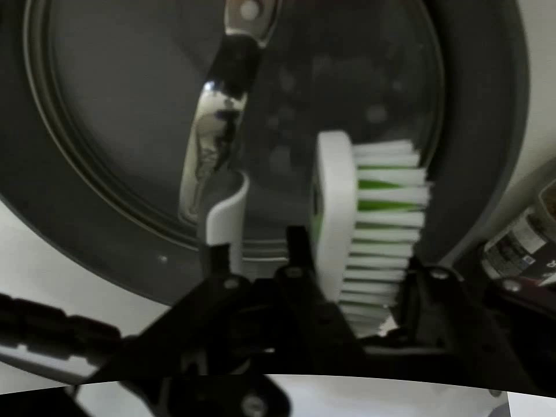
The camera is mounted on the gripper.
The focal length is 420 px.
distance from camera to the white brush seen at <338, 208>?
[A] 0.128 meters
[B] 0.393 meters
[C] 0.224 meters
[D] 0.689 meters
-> A
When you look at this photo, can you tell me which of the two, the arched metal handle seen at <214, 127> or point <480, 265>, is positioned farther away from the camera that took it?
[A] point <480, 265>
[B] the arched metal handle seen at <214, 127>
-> A
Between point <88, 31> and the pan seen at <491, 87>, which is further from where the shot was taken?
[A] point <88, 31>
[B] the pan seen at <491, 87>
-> A
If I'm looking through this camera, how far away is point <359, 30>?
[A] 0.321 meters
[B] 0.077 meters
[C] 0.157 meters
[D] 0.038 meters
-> C
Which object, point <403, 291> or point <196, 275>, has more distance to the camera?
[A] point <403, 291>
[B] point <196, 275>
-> B
